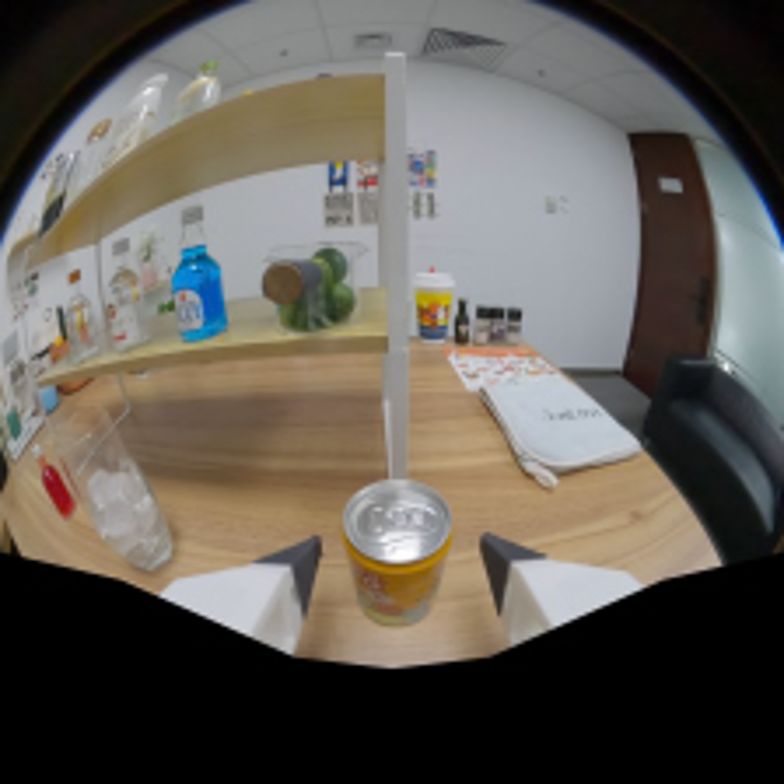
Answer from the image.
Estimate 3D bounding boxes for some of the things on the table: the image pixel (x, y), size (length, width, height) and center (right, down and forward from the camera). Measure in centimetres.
- yellow beverage can: [397, 537]; [4.9, 4.9, 9.6]; [0.2, 10.3, 15.5] cm

